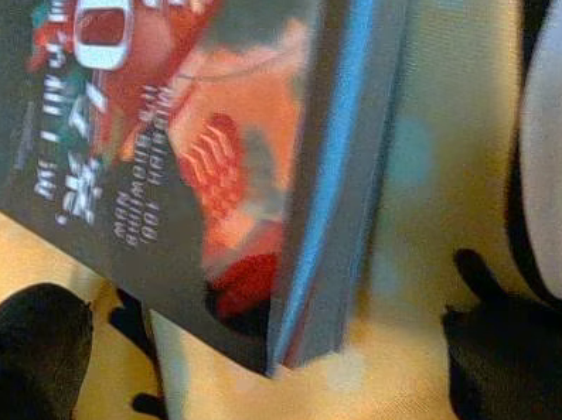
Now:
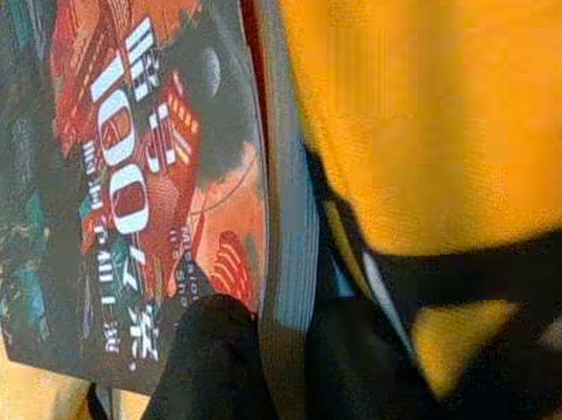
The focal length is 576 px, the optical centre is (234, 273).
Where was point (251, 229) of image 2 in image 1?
moved
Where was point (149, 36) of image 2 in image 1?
out of view
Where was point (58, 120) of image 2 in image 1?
out of view
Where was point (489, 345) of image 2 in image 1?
moved
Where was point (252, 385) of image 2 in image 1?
on the gripper
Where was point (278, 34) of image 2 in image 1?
out of view
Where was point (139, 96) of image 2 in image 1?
out of view
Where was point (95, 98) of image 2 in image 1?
out of view
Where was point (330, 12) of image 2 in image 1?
out of view
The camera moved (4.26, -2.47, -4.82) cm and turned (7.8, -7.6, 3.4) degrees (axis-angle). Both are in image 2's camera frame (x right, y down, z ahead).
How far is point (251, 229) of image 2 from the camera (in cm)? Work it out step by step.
Match in image 1: it moved, so can't triangulate
Estimated depth ≈ 9.7 cm
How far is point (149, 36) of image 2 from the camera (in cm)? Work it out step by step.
Match in image 1: out of view, so can't triangulate
Estimated depth ≈ 12.6 cm
